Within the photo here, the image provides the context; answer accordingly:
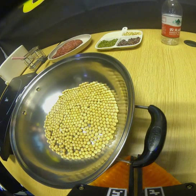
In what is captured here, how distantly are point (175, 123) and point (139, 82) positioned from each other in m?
0.129

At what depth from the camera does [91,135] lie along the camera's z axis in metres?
0.192

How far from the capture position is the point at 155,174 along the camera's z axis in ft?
0.246

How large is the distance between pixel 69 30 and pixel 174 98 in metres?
0.644

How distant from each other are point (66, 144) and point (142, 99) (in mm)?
176

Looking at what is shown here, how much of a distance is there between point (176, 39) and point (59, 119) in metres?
0.417

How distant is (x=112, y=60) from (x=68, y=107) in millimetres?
141

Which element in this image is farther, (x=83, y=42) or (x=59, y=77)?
(x=83, y=42)

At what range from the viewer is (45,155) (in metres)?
0.193

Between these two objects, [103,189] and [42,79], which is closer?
[103,189]

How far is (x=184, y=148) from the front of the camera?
127 millimetres

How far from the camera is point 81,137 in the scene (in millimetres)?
196

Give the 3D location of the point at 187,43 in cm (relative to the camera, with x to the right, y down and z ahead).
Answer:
(28.1, -23.0, 26.8)

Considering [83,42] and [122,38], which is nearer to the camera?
[122,38]

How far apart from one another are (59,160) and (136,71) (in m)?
0.279

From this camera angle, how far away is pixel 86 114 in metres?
0.220

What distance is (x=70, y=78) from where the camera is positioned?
0.905 ft

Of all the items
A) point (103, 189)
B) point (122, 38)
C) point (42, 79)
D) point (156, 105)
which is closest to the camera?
point (103, 189)

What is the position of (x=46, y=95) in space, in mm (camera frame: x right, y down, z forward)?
(-134, -9, 278)

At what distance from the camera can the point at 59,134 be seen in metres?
0.217

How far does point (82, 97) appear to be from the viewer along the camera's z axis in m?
0.248

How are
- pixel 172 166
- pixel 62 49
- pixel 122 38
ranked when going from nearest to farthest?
pixel 172 166 < pixel 122 38 < pixel 62 49

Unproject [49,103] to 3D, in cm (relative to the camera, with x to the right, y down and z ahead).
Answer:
(-12.3, 1.3, 27.4)
